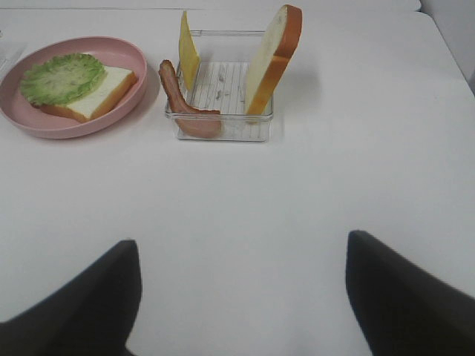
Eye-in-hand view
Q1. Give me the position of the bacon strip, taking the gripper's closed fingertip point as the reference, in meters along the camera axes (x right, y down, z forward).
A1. (-0.041, -0.076, 0.345)

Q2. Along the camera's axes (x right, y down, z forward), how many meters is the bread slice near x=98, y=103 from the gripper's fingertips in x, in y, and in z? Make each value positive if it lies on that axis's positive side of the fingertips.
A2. (-0.185, -0.113, 0.375)

